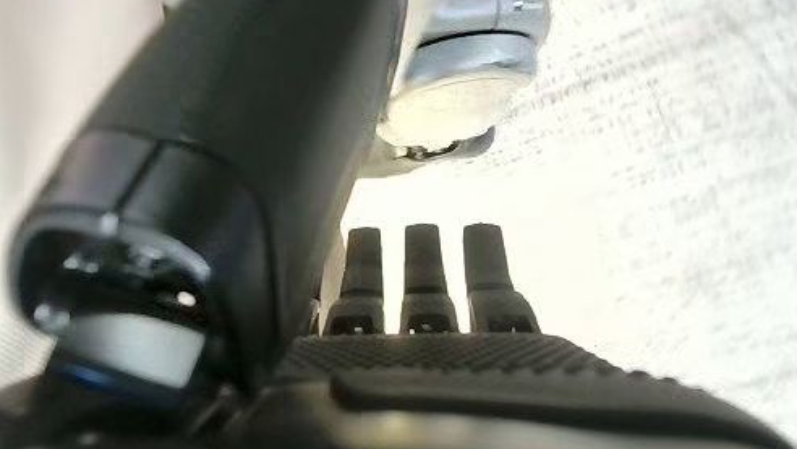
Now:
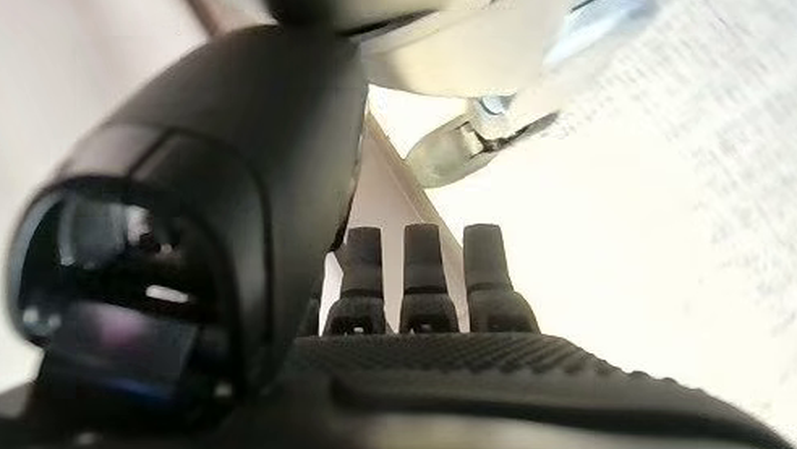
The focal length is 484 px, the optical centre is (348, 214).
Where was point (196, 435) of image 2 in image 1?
on the gripper
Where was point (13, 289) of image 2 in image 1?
on the gripper
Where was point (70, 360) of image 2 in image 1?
on the gripper
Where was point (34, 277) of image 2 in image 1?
on the gripper
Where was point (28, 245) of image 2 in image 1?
on the gripper
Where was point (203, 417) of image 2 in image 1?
on the gripper
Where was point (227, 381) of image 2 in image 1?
on the gripper
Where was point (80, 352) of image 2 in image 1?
on the gripper
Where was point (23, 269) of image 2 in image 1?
on the gripper
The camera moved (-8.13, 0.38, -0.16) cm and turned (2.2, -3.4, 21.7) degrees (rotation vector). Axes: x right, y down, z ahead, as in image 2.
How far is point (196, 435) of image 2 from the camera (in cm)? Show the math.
Same point in image 1: it moves with the camera, so can't triangulate
Depth ≈ 5.1 cm
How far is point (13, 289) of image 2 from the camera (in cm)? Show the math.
Same point in image 1: it moves with the camera, so can't triangulate
Depth ≈ 5.5 cm
